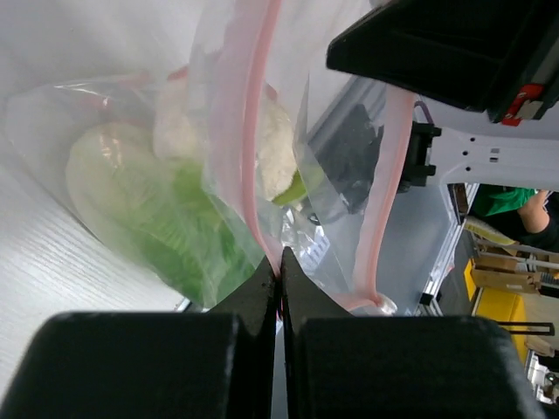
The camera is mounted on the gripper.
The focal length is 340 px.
Depth estimate for the point at x=48, y=289, please. (in m) 0.28 metres
How far is the point at x=367, y=114 from me, looking through this camera? (in m) 0.57 metres
the depth at the point at x=113, y=369? (in m) 0.03 metres
Please compare the point at x=165, y=148 and the point at x=379, y=346 and say which is nearer to the camera. the point at x=379, y=346
So how far away from us is the point at x=502, y=317 in this picture? (in m) 3.78 metres
What's the camera's distance to the point at x=495, y=306? (in m) 3.90 metres
